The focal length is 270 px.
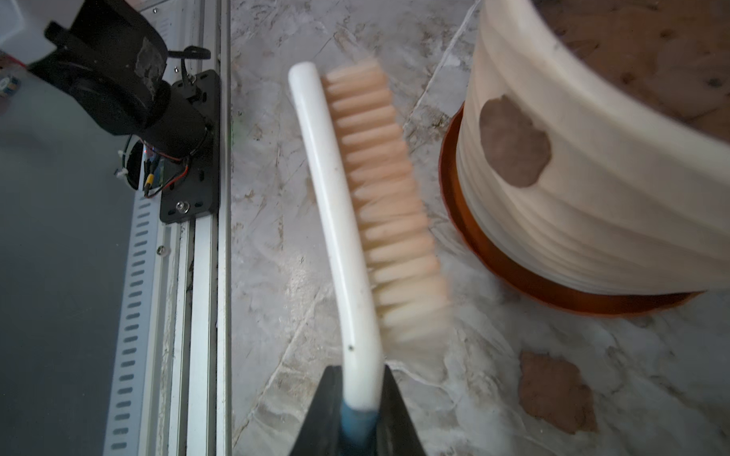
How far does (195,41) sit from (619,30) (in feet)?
1.62

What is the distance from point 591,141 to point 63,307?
0.49m

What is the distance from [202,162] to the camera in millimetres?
316

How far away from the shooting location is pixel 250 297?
268 mm

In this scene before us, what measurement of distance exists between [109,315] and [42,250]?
0.15 metres

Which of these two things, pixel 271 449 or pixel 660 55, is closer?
pixel 660 55

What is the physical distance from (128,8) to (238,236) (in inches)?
8.13

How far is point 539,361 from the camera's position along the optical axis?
210 millimetres

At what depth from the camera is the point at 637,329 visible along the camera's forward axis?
0.673 feet

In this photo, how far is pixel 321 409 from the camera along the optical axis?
7.2 cm

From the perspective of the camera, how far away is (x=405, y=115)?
0.970ft

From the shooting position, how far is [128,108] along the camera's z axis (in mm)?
240

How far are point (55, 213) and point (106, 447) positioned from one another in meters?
0.29

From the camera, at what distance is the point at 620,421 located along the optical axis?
0.19 meters

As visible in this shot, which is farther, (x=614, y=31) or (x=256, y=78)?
(x=256, y=78)

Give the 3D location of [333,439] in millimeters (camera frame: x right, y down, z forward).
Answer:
(-7, 47, 64)

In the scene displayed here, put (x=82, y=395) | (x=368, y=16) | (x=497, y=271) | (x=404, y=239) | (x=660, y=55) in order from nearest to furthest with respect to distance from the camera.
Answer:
(x=404, y=239) < (x=660, y=55) < (x=497, y=271) < (x=82, y=395) < (x=368, y=16)

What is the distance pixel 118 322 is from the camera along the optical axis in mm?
284

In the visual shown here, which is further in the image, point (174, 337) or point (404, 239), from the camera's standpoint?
point (174, 337)

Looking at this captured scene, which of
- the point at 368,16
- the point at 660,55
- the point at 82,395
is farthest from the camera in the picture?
the point at 368,16

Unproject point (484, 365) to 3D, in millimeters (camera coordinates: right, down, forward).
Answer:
(94, 101, 216)

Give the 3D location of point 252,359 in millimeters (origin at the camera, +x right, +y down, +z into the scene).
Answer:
(-105, 115, 249)

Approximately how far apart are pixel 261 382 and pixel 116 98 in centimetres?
26.6
